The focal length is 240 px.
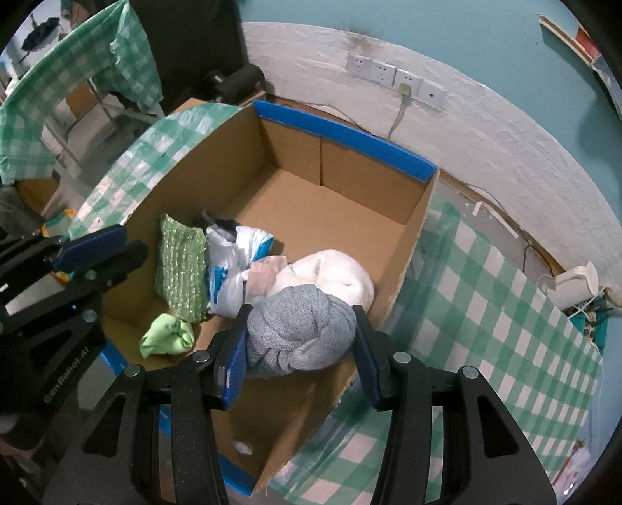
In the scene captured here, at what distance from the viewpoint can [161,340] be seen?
207 millimetres

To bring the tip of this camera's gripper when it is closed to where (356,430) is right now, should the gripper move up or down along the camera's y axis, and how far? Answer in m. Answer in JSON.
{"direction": "down", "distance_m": 0.141}

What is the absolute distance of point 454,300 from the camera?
0.769 ft

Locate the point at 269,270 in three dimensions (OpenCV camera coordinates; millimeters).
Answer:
(-31, 18, 231)

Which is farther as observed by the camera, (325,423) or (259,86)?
(259,86)

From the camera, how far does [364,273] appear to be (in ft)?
0.615

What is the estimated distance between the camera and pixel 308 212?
0.301m

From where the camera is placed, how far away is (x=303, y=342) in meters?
0.091

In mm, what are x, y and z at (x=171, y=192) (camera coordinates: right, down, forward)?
(-133, -60, 216)

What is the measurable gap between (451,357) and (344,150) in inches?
10.36

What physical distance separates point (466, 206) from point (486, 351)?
67.3 cm

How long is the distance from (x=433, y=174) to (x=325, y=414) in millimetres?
211

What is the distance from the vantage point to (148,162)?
0.365 metres

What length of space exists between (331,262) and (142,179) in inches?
14.96

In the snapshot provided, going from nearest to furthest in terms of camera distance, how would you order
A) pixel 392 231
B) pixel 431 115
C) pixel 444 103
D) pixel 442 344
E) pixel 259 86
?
1. pixel 442 344
2. pixel 392 231
3. pixel 444 103
4. pixel 431 115
5. pixel 259 86

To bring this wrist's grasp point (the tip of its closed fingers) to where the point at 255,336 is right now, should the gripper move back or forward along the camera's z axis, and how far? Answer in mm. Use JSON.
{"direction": "back", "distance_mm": 36}

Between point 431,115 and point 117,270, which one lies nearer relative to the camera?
point 117,270

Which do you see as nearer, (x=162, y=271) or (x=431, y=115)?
(x=162, y=271)

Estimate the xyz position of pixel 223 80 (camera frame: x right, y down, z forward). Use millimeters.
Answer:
(-308, -680, 740)

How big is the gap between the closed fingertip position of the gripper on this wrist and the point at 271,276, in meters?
0.103

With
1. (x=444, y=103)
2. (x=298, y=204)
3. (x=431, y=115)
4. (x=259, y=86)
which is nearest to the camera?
(x=298, y=204)

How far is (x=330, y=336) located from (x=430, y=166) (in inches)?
7.12

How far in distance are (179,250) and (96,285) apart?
13.4 centimetres

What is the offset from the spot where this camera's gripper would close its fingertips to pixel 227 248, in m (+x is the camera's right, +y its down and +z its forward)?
(-0.072, -0.040, 0.097)

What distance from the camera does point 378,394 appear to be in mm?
62

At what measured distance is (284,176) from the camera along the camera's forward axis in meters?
0.326

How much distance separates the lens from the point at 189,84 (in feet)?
2.289
